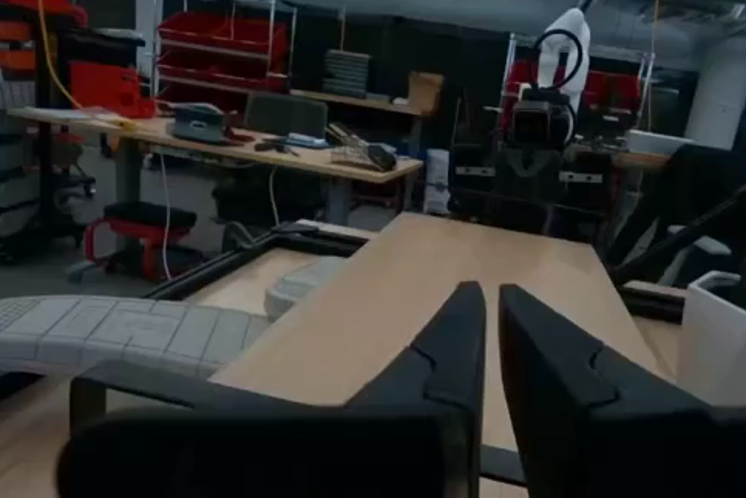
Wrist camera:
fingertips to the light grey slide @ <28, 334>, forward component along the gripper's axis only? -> 19.8 cm.
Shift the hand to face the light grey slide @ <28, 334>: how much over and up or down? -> 30.0 cm left and 13.3 cm down.
